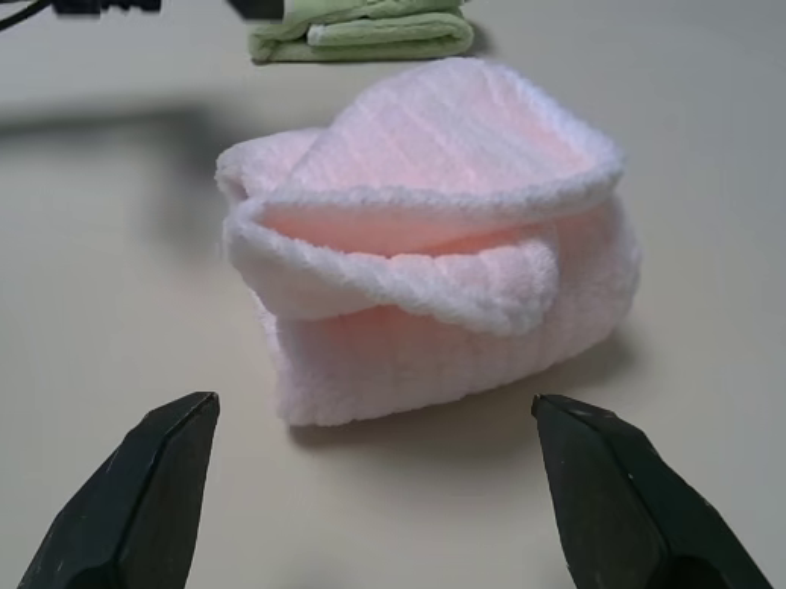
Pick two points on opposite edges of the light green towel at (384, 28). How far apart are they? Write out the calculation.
Real span ≈ 16.5 cm
Endpoints: (252, 32), (470, 27)
Apparent span = √((470 - 252)² + (32 - 27)²) = 218 px
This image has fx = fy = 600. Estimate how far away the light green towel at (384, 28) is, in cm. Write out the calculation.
Distance = focal length · real span / apparent span = 600 · 16.5 / 218 = 45.4 cm
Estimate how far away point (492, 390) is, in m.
0.212
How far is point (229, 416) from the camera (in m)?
0.203
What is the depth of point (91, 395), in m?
0.209
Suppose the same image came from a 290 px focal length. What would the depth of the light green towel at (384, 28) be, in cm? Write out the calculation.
Distance = focal length · real span / apparent span = 290 · 16.5 / 218 = 21.9 cm
